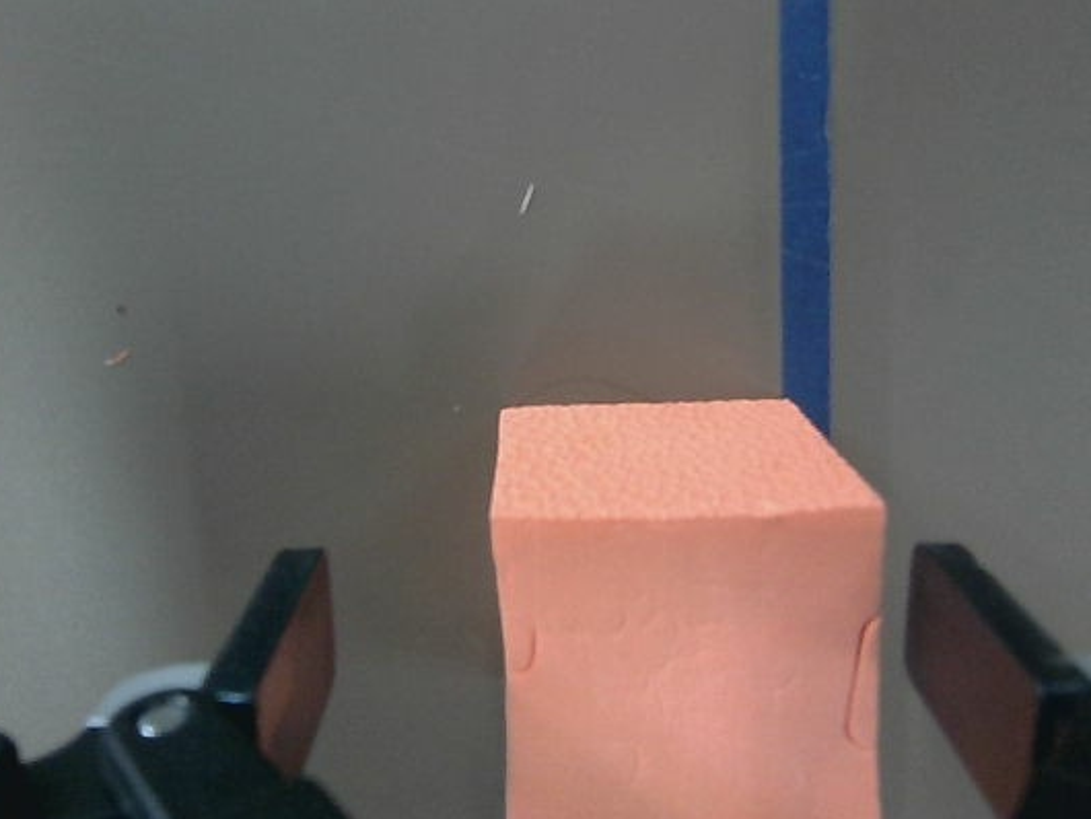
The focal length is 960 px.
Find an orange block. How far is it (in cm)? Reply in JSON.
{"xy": [688, 548], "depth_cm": 14.0}
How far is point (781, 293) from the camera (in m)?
0.192
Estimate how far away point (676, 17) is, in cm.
18.2
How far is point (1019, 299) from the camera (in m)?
0.193
